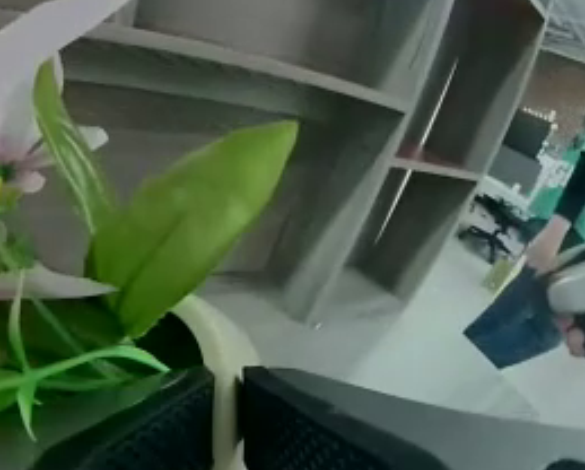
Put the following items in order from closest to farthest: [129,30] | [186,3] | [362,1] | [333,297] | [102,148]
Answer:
[129,30]
[186,3]
[102,148]
[362,1]
[333,297]

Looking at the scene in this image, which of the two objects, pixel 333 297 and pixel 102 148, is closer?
pixel 102 148

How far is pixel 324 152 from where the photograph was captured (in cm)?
47.6

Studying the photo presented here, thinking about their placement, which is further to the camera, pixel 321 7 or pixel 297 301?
pixel 297 301

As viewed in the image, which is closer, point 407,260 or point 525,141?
point 407,260

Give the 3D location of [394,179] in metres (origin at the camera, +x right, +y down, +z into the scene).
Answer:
(0.195, -0.102, 0.646)

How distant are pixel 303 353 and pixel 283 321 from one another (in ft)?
0.19

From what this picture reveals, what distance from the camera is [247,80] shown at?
366 millimetres

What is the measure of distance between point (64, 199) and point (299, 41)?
1.158 feet

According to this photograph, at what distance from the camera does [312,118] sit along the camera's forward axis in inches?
17.75

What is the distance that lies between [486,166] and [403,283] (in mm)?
265

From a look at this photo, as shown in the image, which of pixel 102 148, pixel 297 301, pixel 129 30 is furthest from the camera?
pixel 297 301

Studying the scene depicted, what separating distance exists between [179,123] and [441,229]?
0.48m

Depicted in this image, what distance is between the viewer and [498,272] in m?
2.46

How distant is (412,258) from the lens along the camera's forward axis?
660 mm

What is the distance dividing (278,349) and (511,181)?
95.47 inches

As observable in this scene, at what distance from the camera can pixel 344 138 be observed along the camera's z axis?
44.3 cm

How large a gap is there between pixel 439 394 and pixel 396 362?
3.13 inches

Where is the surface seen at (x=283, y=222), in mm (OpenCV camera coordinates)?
(-14, -20, 554)

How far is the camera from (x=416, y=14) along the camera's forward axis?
0.34 metres

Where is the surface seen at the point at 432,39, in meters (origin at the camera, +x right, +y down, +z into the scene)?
(0.158, -0.204, 0.329)

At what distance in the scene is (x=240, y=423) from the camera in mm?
108

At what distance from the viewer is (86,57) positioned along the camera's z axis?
26.1 centimetres
